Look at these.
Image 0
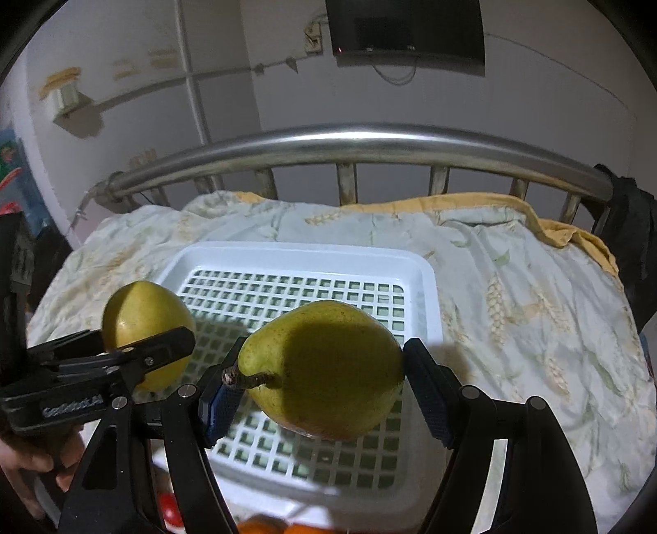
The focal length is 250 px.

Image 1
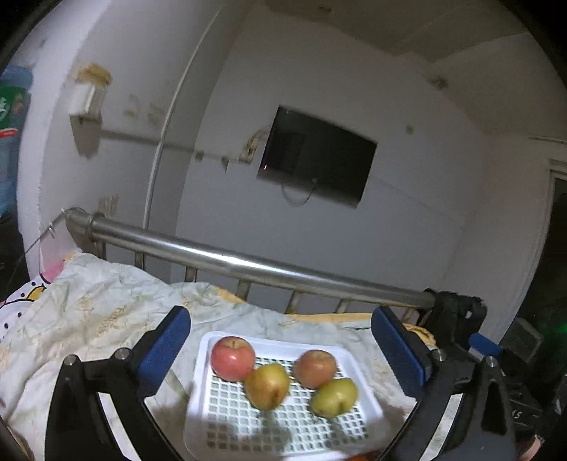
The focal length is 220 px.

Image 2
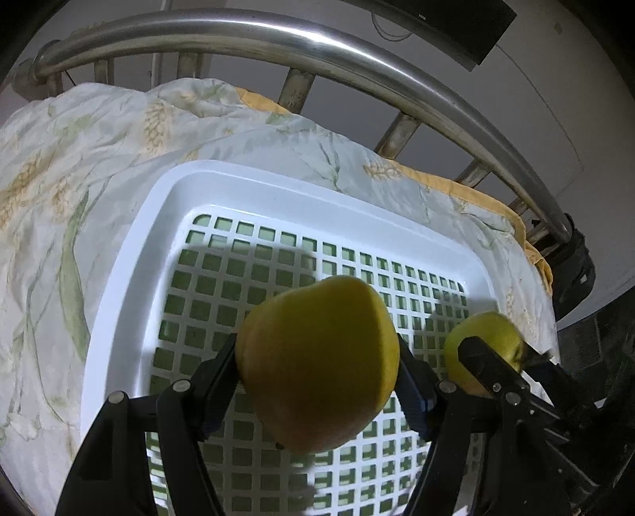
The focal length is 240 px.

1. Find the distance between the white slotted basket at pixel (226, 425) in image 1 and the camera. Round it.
0.22 metres
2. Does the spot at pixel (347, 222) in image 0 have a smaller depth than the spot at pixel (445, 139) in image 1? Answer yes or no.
Yes
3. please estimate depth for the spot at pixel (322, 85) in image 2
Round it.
0.21 metres
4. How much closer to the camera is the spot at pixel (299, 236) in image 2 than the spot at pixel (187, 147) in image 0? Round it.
0.63 metres
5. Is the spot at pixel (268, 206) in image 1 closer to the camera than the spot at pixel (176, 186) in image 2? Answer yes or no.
No
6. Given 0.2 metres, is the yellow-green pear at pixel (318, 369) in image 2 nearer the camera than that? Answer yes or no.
Yes
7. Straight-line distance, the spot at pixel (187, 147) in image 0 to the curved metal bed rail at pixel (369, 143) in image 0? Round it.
0.85 metres
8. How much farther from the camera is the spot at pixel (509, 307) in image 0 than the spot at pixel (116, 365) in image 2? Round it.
0.14 metres
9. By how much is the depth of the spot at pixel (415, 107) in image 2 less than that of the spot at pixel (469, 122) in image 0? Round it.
0.80 metres
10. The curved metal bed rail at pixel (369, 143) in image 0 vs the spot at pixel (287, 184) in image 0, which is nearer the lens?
The curved metal bed rail at pixel (369, 143) in image 0
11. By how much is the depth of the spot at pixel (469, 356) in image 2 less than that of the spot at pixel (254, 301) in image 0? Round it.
0.15 metres
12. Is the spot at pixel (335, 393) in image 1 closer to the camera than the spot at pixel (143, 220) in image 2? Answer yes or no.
No
